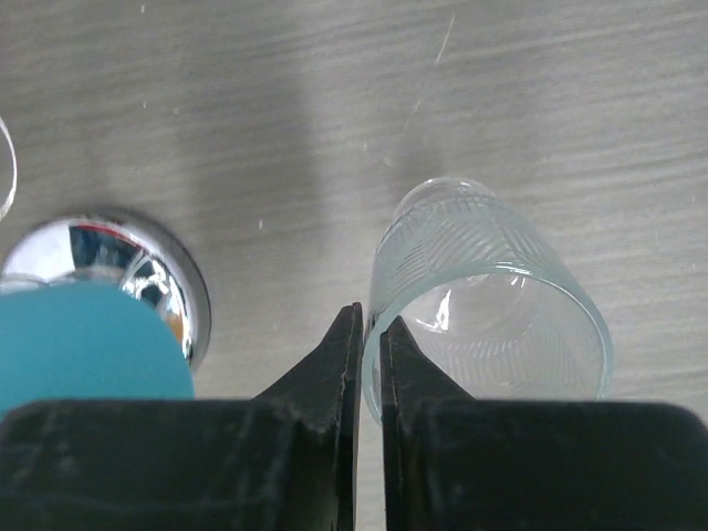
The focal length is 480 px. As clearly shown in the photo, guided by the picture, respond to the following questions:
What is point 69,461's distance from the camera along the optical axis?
3.3cm

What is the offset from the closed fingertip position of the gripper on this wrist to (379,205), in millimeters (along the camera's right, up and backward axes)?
(12, 57, -170)

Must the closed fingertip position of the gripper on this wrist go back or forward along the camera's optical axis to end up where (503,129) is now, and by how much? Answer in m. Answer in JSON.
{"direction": "forward", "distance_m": 0.151}

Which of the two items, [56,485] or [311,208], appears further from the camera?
[311,208]

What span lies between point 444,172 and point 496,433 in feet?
0.95

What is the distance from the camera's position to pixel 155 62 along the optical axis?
1.044 ft

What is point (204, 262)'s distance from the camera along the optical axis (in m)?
0.34

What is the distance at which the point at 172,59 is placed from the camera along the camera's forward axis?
0.32 m

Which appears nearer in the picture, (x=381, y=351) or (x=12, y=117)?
(x=381, y=351)

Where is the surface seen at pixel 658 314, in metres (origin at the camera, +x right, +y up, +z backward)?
(0.208, -0.034, -0.312)

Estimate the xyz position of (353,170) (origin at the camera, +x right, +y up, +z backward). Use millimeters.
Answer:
(0, 62, -317)

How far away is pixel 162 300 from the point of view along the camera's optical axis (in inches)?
13.06

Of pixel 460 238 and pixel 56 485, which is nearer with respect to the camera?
pixel 56 485

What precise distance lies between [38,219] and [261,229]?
0.527 feet

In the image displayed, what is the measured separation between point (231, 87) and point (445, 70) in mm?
138

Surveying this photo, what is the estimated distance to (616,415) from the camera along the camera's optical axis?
33 millimetres

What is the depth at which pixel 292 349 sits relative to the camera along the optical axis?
34.6cm

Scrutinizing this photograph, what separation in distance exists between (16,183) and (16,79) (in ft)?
0.23

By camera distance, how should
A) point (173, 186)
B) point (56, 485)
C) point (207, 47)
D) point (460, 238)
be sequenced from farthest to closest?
point (173, 186) → point (207, 47) → point (460, 238) → point (56, 485)

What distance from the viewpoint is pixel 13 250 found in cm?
33.4

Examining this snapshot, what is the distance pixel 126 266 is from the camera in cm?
32.7

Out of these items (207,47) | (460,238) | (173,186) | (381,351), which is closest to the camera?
(381,351)

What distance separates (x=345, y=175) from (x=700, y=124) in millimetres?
228

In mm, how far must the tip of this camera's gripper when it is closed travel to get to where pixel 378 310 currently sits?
21

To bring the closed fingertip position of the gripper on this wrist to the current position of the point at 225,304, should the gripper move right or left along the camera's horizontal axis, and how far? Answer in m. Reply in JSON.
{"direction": "left", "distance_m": 0.097}

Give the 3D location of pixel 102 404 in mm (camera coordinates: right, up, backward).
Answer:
(-18, -10, -36)
